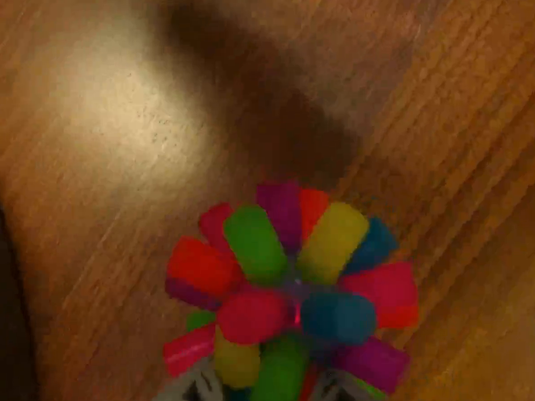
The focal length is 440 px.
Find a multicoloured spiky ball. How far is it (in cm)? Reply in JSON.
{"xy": [291, 287], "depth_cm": 10.7}
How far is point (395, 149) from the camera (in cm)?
16.9
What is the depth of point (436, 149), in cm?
16.9
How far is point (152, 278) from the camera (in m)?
0.17
